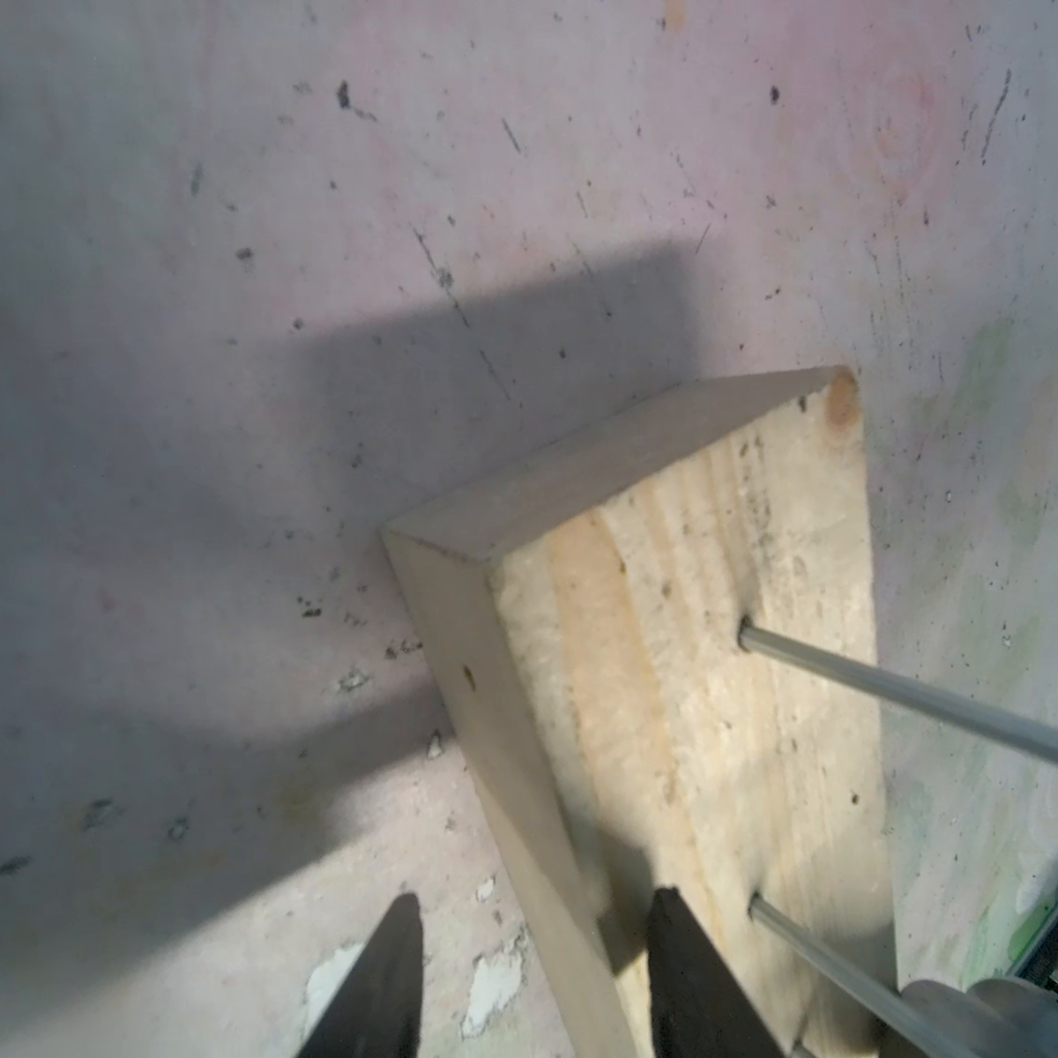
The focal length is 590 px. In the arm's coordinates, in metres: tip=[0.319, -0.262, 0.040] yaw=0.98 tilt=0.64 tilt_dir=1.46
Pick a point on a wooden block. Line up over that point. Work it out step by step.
Wooden block: pixel (666, 762)
Going straight down, the gripper lands at: (453, 812)
Offset right in the image ≈ 0.018 m
Offset up in the image ≈ 0.022 m
Image right, in the arm's axes = (cos(yaw), sin(yaw)) = (cos(0.98), sin(0.98)) = (0.557, 0.830)
Image up, in the arm's axes = (-sin(yaw), cos(yaw)) = (-0.830, 0.557)
Move = offset right × image right + offset up × image up = 0.018 × (0.557, 0.830) + 0.022 × (-0.830, 0.557) = (-0.008, 0.027) m
Target = tip + move = (0.319, -0.262) + (-0.008, 0.027) = (0.311, -0.235) m
Length of the move = √((-0.008)² + 0.027²) = 0.028 m
Lined up before the move (within 0.02 m)? 0.028 ≥ 0.02, so no
